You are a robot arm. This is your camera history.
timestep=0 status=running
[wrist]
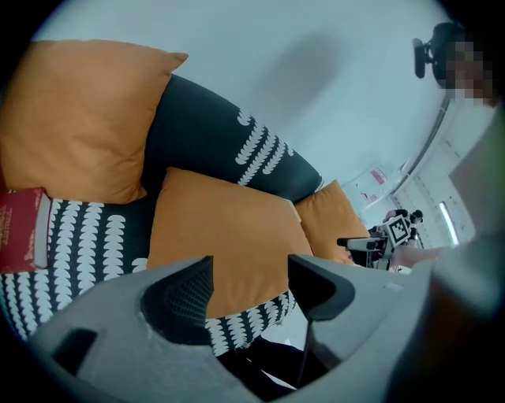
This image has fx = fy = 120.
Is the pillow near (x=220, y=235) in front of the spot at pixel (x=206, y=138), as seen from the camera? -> yes
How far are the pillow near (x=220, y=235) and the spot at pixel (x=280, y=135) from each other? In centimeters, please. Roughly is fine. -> roughly 45 cm
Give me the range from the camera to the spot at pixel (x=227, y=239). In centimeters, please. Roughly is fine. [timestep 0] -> roughly 27 cm
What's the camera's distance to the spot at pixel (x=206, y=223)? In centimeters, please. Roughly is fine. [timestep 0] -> roughly 26 cm
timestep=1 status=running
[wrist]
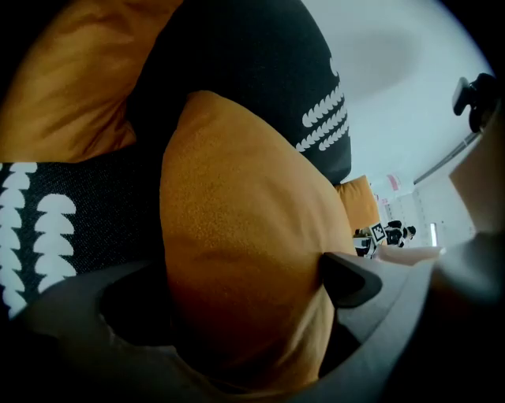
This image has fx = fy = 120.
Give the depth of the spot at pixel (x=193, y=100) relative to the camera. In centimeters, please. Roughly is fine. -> roughly 12 cm
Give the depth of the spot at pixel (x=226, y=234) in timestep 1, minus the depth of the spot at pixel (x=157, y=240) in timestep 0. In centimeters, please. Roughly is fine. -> -11 cm
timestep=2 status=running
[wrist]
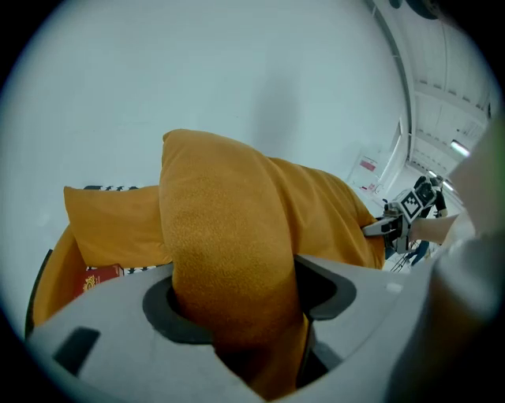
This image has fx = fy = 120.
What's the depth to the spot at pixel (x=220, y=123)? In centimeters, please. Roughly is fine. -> roughly 46 cm
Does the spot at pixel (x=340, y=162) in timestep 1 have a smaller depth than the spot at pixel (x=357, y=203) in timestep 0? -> yes
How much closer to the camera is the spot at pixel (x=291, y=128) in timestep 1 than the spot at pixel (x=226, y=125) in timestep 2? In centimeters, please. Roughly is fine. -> 23 cm
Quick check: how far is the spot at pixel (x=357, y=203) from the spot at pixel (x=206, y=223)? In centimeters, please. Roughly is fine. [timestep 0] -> roughly 134 cm
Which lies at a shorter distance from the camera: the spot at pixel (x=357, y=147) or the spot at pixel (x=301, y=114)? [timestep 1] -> the spot at pixel (x=301, y=114)
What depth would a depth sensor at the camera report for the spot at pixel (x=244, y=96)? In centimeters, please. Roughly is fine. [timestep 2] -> roughly 43 cm
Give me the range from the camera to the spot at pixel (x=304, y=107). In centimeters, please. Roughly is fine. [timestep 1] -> roughly 21 cm
